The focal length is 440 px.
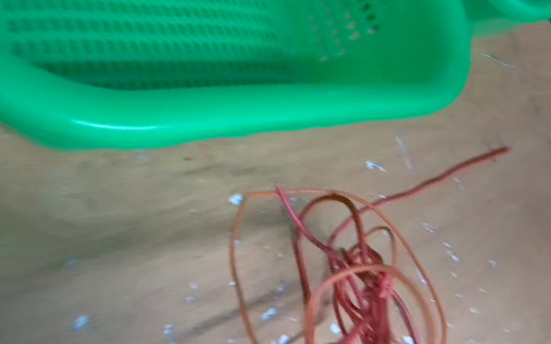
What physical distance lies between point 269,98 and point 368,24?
0.149 meters

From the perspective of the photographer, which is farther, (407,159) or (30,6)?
(407,159)

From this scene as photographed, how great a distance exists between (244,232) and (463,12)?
16.3cm

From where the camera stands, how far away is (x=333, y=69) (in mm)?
291

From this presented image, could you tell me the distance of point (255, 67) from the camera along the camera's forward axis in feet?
0.936

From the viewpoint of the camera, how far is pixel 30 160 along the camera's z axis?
0.191 metres

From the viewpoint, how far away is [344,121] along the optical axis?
0.176 meters

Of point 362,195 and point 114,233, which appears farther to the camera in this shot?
point 362,195

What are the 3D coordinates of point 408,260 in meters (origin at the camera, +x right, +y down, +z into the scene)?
(0.090, 0.058, 0.314)

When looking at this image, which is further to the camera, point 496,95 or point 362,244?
point 496,95

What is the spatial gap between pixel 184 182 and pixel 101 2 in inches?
4.08

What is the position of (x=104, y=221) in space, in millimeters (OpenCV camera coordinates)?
(-82, 23, 202)

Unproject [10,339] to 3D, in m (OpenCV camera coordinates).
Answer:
(-0.108, 0.064, 0.164)

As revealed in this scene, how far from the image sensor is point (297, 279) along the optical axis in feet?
0.838

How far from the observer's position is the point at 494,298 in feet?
1.162

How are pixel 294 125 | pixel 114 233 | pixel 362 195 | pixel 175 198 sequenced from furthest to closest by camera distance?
pixel 362 195 → pixel 175 198 → pixel 114 233 → pixel 294 125

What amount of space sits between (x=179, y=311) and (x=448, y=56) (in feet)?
0.593

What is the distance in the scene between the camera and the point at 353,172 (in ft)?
1.027

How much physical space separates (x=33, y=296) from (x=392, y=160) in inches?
10.15

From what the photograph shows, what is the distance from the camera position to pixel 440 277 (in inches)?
12.86

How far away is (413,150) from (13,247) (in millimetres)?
290

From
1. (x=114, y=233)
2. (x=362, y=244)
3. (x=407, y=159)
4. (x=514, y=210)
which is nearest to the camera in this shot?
(x=114, y=233)

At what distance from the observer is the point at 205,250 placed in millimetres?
228
